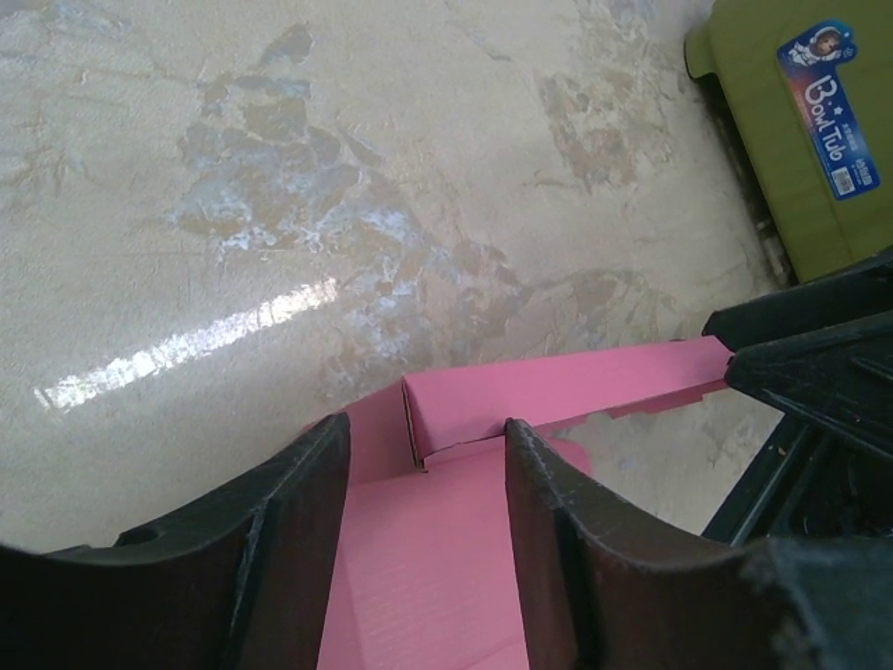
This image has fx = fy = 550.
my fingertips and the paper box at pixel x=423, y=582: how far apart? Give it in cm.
approx 10.0 cm
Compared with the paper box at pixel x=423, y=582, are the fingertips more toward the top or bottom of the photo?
top
